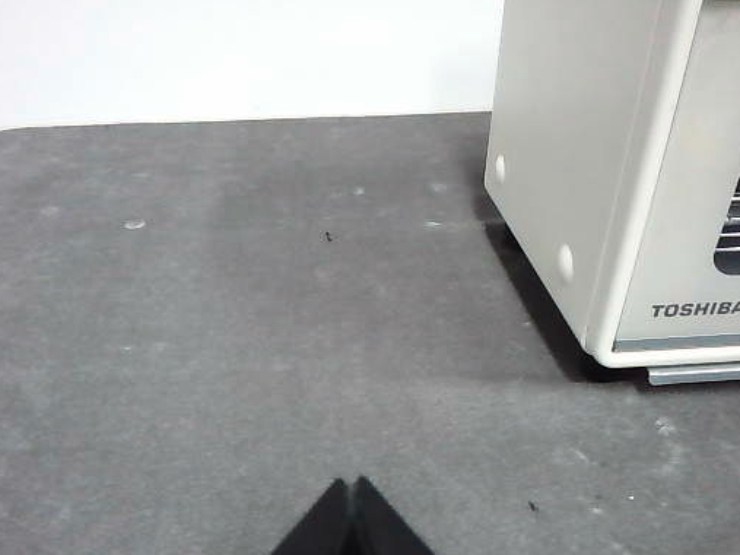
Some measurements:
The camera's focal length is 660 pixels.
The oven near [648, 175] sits 193 mm from the gripper's fingertips.
